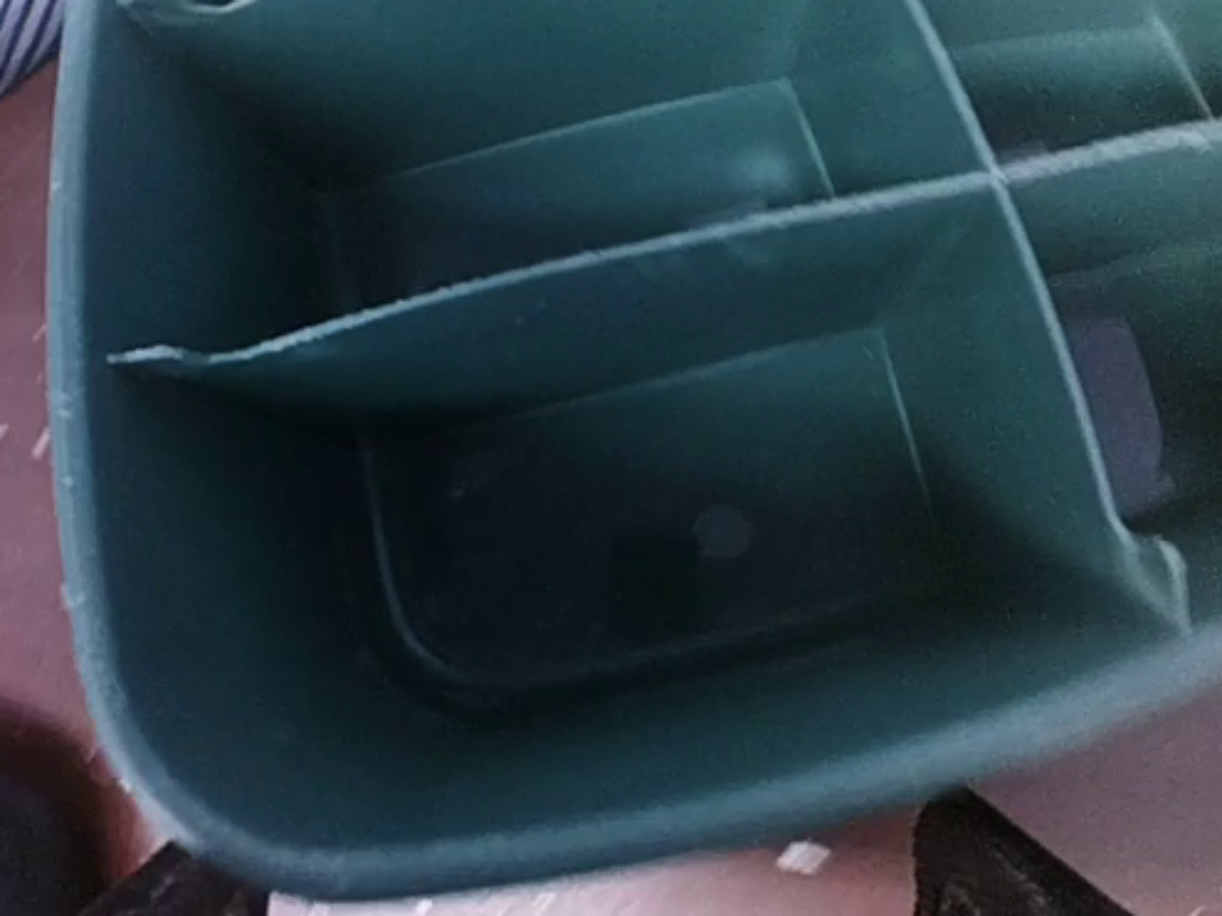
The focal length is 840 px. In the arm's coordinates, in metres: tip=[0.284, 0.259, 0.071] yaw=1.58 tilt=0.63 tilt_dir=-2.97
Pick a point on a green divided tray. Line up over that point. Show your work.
Green divided tray: at (485, 495)
Where the gripper would land: (630, 750)
Offset right in the image ≈ -0.028 m
Offset up in the image ≈ 0.050 m
Image right, in the arm's axes = (cos(yaw), sin(yaw)) = (cos(1.58), sin(1.58)) = (-0.009, 1.000)
Image up, in the arm's axes = (-sin(yaw), cos(yaw)) = (-1.000, -0.009)
Move = offset right × image right + offset up × image up = -0.028 × (-0.009, 1.000) + 0.050 × (-1.000, -0.009) = (-0.050, -0.028) m
Target = tip + move = (0.284, 0.259) + (-0.050, -0.028) = (0.234, 0.231) m
Length of the move = √((-0.050)² + (-0.028)²) = 0.057 m
Already lined up (within 0.02 m)? 0.057 ≥ 0.02, so no
